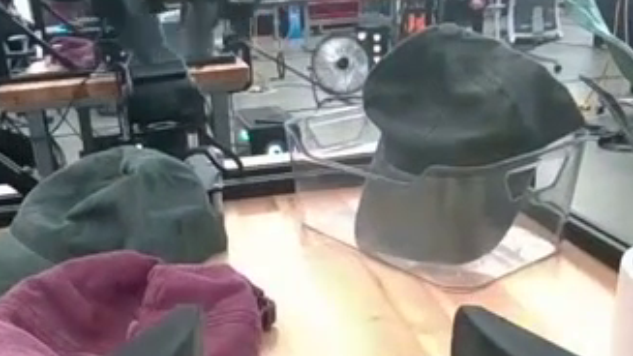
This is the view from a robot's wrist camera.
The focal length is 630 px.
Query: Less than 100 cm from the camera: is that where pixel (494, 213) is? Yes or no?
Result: yes
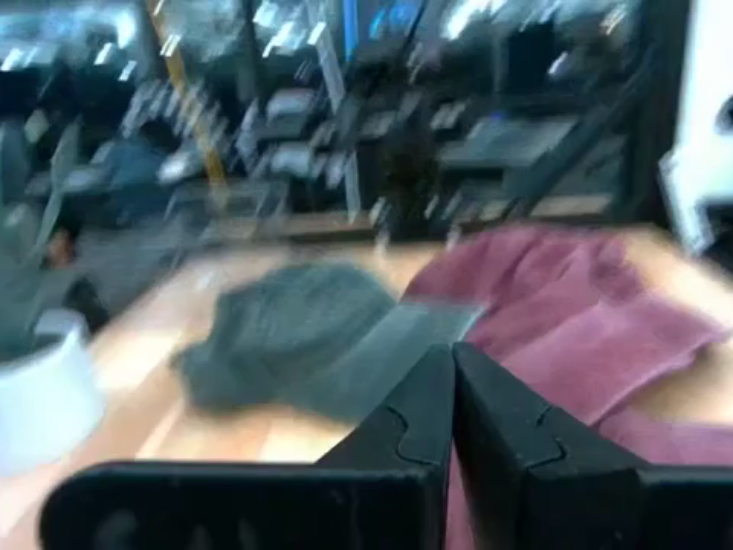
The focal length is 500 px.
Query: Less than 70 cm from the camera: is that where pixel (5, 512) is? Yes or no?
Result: yes
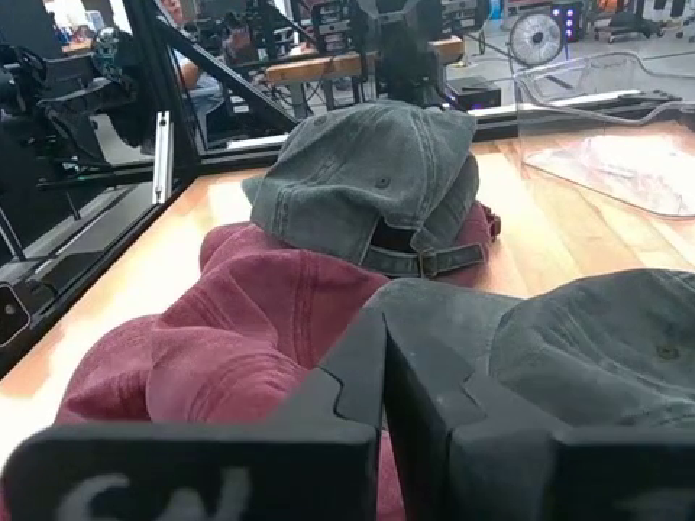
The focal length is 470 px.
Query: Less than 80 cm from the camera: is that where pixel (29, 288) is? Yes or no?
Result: yes
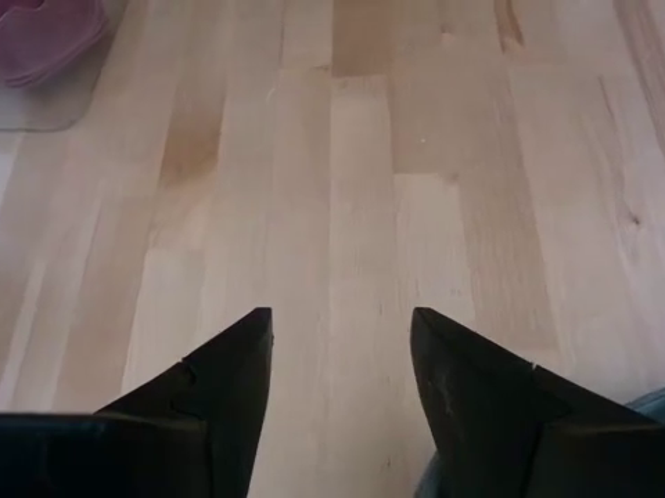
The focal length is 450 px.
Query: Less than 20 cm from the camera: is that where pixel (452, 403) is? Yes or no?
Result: yes
